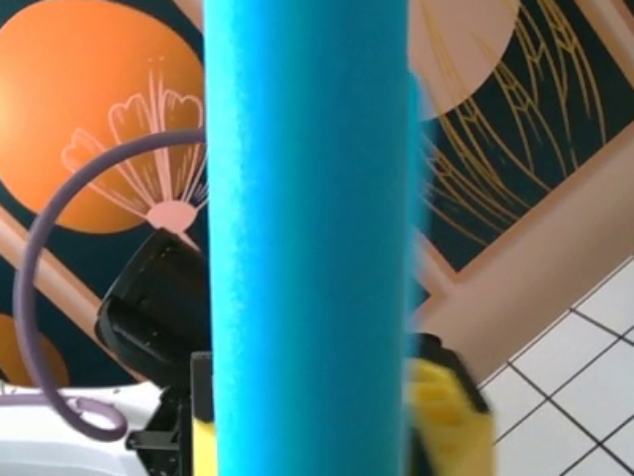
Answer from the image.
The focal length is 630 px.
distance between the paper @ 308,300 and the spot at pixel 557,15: 81.7 cm.
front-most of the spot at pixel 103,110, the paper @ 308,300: The paper @ 308,300.
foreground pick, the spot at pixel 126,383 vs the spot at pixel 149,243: The spot at pixel 149,243.
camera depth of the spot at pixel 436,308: 80.9 cm.
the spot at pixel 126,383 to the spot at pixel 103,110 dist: 33.5 cm.
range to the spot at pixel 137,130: 72.2 cm.
